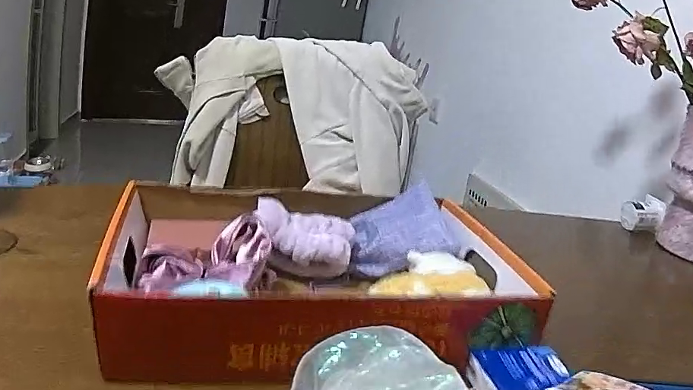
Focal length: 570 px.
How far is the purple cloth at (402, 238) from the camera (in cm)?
54.3
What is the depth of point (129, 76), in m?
4.161
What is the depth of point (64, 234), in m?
0.532
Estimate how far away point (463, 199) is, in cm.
181.0
